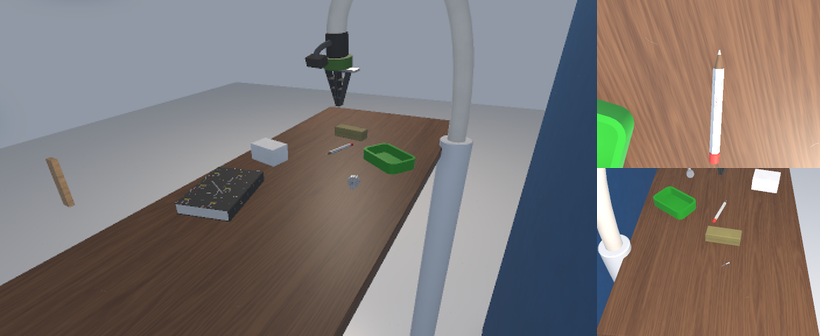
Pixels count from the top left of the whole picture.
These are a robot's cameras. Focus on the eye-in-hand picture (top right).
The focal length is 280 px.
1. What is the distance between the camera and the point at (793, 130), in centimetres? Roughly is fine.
28 cm
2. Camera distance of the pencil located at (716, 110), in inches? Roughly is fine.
10 in
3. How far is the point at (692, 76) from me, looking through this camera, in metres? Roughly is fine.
0.26 m
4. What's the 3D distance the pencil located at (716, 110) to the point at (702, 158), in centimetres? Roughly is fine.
6 cm
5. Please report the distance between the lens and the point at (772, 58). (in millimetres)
260 mm
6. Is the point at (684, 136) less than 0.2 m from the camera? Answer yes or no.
no
